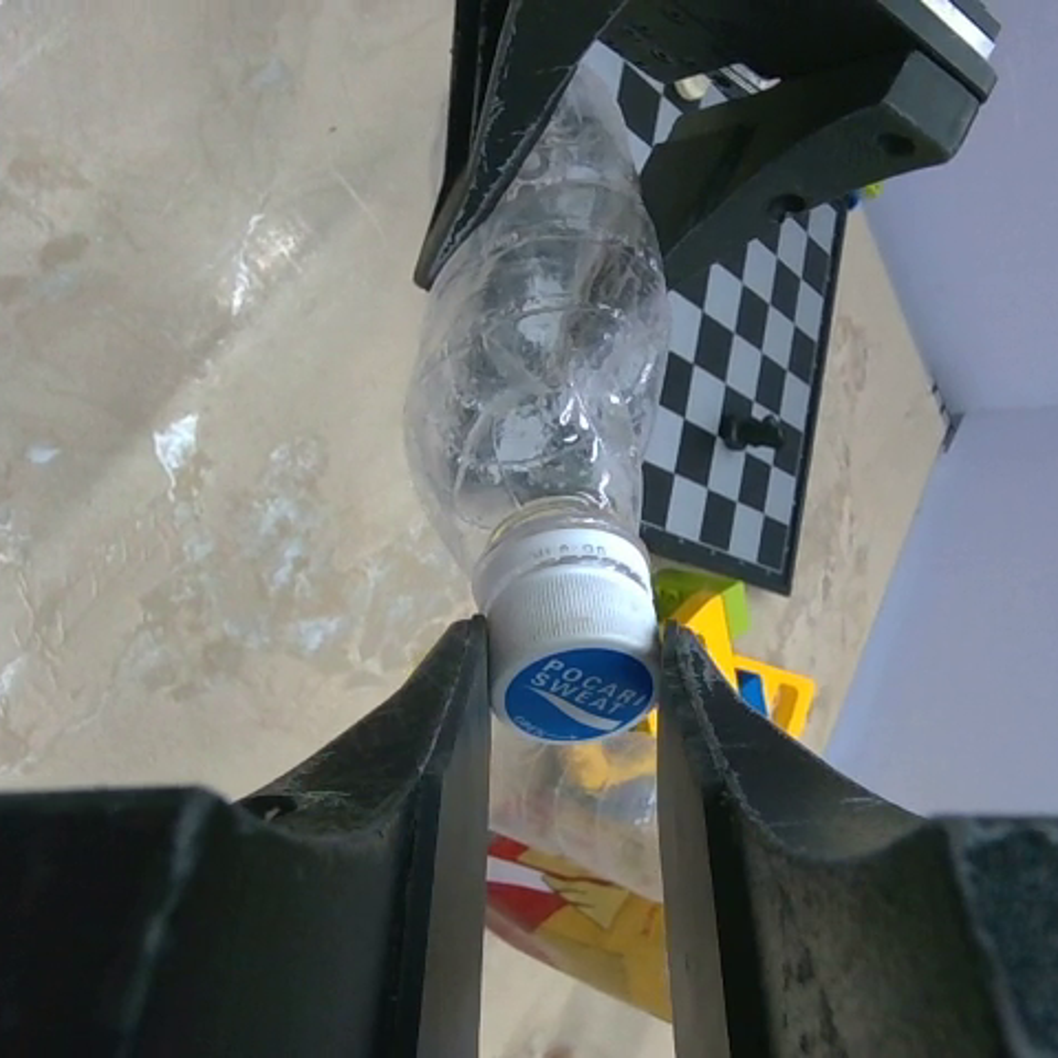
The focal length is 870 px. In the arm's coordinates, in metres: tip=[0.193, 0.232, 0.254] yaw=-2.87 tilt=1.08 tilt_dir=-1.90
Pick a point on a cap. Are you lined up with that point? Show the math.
Cap: pixel (574, 651)
Going straight down, the gripper lands at: (575, 646)
Error right in the picture ≈ -0.009 m
Error up in the picture ≈ 0.001 m
Picture right, in the arm's axes = (cos(yaw), sin(yaw)) = (cos(-2.87), sin(-2.87)) = (-0.963, -0.268)
Picture up, in the arm's axes = (-sin(yaw), cos(yaw)) = (0.268, -0.963)
Move = error right × picture right + error up × picture up = -0.009 × (-0.963, -0.268) + 0.001 × (0.268, -0.963) = (0.009, 0.001) m
New position = tip + move = (0.193, 0.232) + (0.009, 0.001) = (0.202, 0.233) m
Length of the move = √(0.009² + 0.001²) = 0.009 m
Lined up (within 0.02 m)? 0.009 < 0.02, so yes
